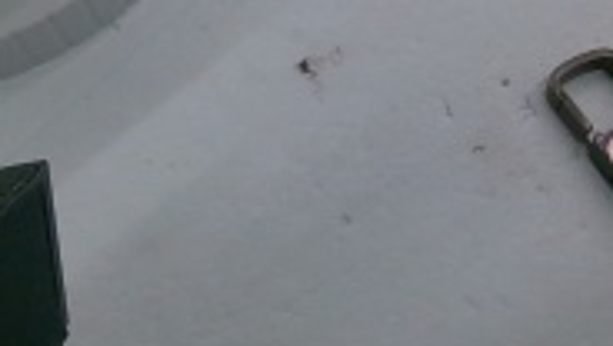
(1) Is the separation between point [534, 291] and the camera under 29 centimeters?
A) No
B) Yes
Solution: B
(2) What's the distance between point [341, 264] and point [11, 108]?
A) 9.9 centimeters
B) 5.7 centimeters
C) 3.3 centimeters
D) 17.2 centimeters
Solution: A
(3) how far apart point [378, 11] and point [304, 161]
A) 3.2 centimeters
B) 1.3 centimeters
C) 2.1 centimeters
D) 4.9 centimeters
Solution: D
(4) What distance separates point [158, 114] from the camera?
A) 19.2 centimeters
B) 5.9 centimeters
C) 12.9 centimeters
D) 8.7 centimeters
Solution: A
